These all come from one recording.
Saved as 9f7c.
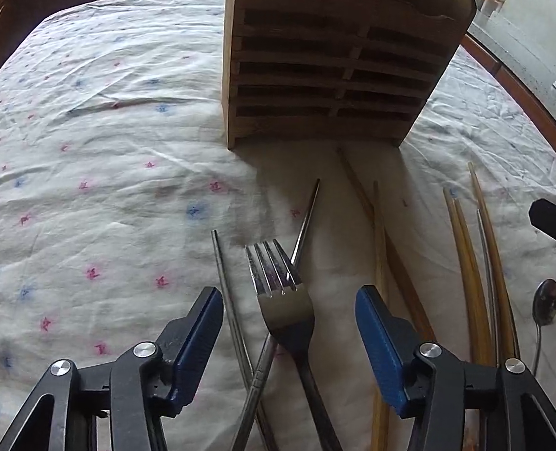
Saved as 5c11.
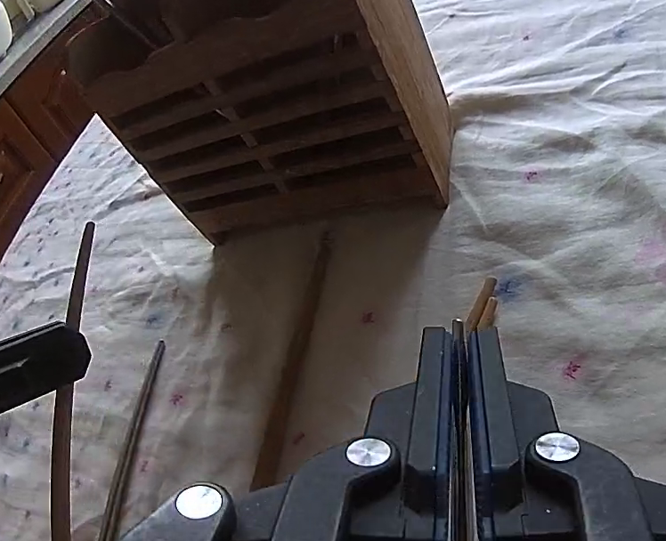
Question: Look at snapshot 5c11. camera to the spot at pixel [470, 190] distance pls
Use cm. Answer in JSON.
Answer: {"answer_cm": 24.2}

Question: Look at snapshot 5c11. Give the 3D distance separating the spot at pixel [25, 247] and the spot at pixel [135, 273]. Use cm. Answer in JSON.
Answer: {"answer_cm": 20.1}

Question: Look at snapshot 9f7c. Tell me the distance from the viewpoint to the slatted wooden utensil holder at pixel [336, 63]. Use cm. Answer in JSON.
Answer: {"answer_cm": 15.4}

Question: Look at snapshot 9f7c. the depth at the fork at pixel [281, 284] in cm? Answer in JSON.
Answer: {"answer_cm": 14.2}

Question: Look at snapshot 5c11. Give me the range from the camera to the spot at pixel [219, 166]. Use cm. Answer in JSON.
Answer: {"answer_cm": 25.7}

